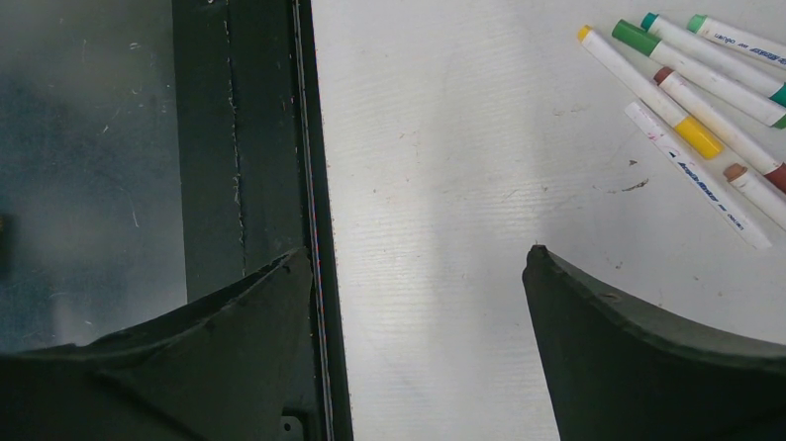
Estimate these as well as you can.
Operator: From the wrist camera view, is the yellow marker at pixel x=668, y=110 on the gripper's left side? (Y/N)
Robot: N
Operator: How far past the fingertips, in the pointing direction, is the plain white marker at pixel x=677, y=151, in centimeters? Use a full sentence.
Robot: To be level with the plain white marker at pixel x=677, y=151, the gripper must still advance 12.2 centimeters.
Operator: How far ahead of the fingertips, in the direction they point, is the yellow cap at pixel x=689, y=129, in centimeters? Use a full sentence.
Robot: The along-axis distance from the fingertips to the yellow cap at pixel x=689, y=129 works out to 13.3 centimeters.
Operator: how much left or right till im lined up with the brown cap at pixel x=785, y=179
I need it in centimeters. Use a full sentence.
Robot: To line the gripper up with the brown cap at pixel x=785, y=179, it needs to move 22.5 centimeters right.
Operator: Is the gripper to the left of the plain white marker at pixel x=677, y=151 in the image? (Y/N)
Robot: Y
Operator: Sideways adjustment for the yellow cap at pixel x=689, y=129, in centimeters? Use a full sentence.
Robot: The off-center distance of the yellow cap at pixel x=689, y=129 from the gripper centerline is 17.6 centimeters right.
